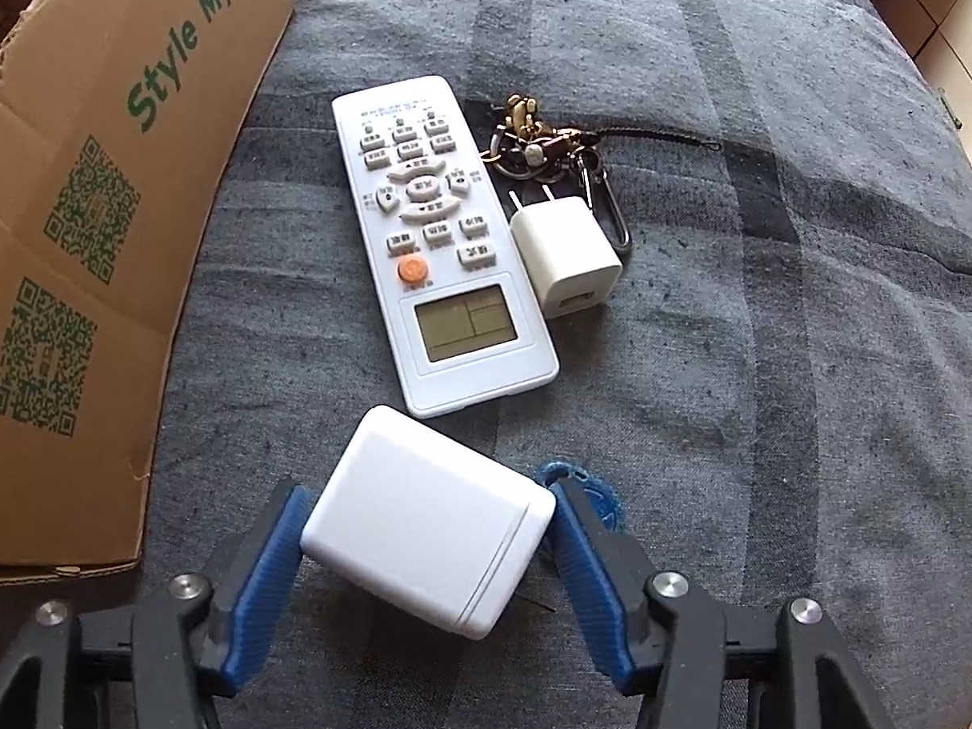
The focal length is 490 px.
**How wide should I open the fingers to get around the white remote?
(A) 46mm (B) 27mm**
A

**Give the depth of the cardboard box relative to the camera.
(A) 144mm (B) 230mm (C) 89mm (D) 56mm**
C

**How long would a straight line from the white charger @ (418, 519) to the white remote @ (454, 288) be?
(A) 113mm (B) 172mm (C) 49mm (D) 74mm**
D

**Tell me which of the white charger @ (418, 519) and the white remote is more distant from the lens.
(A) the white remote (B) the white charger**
A

